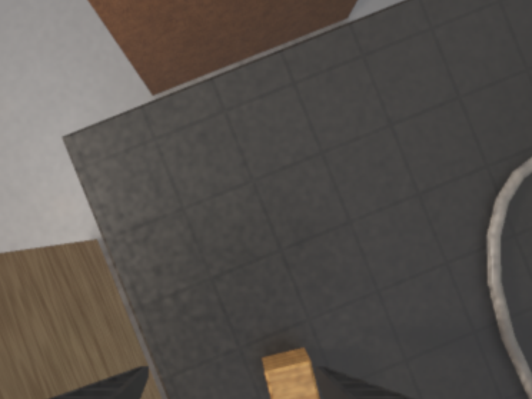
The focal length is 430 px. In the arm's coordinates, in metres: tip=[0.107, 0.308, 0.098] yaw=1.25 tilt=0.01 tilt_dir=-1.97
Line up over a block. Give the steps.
Block: at (291, 382)
Going straight down, the gripper lands at: (233, 327)
Offset right in the picture ≈ 0.028 m
Offset up in the picture ≈ -0.020 m
Picture right, in the arm's axes = (cos(yaw), sin(yaw)) = (cos(1.25), sin(1.25)) = (0.315, 0.949)
Picture up, in the arm's axes = (-sin(yaw), cos(yaw)) = (-0.949, 0.315)
Move = offset right · picture right + offset up · picture up = 0.028 · (0.315, 0.949) + (-0.020) · (-0.949, 0.315) = (0.028, 0.020) m
Goal = tip + move = (0.107, 0.308) + (0.028, 0.020) = (0.135, 0.328) m
Length of the move = √(0.028² + 0.020²) = 0.034 m
Lined up to begin with (within 0.02 m)? 0.034 ≥ 0.02, so no
